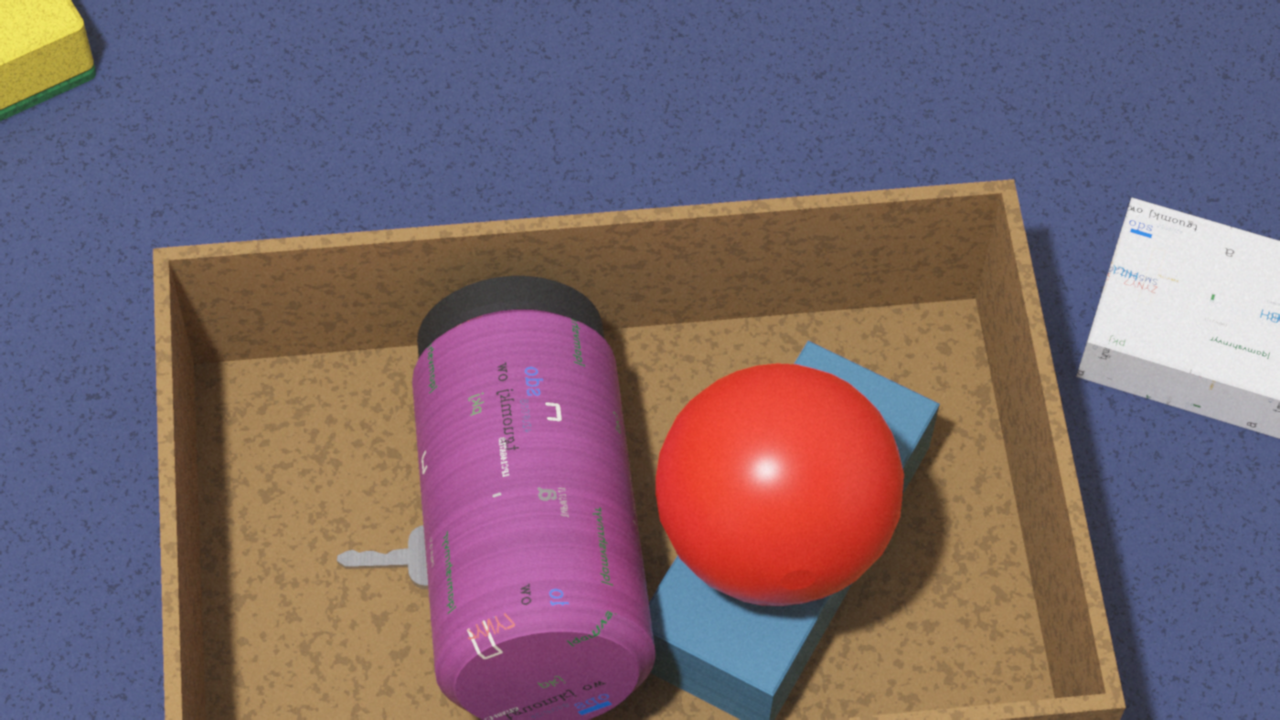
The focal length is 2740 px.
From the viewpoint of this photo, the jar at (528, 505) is 88 centimetres away.
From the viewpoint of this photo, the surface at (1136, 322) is 99 centimetres away.
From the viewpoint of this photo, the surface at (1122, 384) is 100 centimetres away.
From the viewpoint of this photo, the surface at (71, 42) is 104 centimetres away.
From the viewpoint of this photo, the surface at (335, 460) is 98 centimetres away.
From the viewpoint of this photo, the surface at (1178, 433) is 100 centimetres away.
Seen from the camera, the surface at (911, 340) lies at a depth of 101 centimetres.
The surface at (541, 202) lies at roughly 104 centimetres from the camera.
